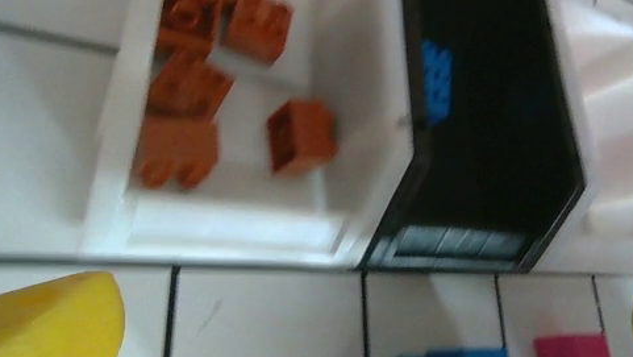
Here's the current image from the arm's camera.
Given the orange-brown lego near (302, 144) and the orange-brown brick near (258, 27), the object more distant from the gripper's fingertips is the orange-brown brick.
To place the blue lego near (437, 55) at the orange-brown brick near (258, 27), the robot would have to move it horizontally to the left in the image.
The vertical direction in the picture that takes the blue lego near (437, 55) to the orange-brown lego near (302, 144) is down.
